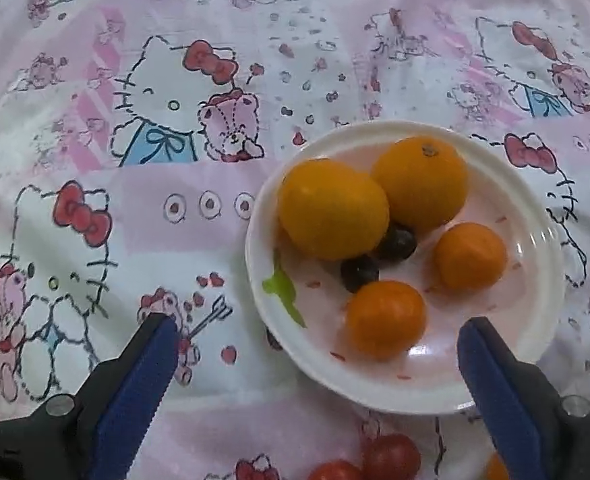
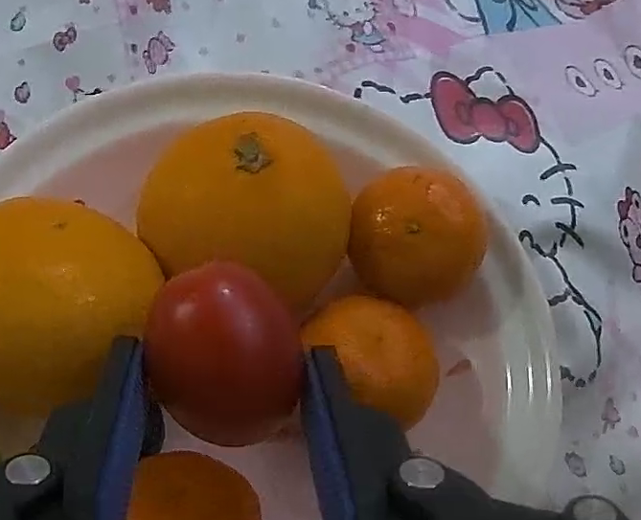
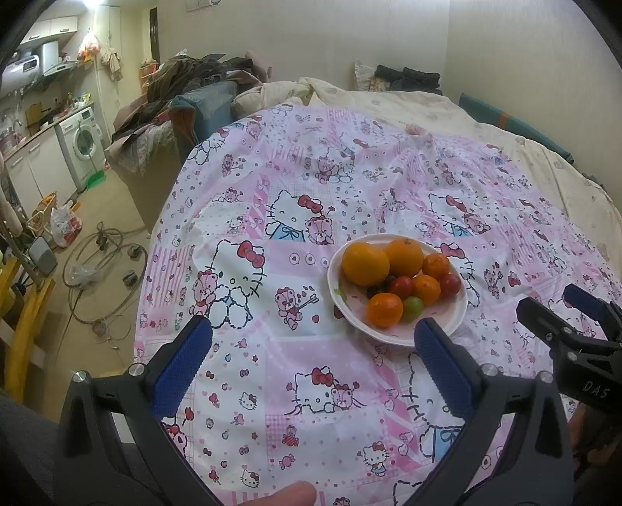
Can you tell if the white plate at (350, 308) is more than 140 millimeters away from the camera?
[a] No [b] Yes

b

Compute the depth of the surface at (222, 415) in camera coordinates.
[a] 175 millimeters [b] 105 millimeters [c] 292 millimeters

a

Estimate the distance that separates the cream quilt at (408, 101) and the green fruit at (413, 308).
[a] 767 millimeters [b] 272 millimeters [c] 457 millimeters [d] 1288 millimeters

d

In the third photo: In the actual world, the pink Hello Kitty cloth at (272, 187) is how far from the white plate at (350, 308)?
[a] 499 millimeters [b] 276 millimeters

b

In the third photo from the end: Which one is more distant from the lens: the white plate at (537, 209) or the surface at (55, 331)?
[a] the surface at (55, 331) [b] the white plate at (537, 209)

b

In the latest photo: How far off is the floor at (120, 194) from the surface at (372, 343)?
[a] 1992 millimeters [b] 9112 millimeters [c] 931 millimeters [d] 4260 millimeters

a

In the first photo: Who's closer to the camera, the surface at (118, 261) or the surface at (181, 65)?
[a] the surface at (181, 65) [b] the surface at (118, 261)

b

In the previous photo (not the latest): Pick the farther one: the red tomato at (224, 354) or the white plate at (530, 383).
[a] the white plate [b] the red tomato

a

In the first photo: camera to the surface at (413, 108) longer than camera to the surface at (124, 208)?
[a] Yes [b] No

a

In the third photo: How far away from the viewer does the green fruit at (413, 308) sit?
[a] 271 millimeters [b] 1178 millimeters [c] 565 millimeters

a

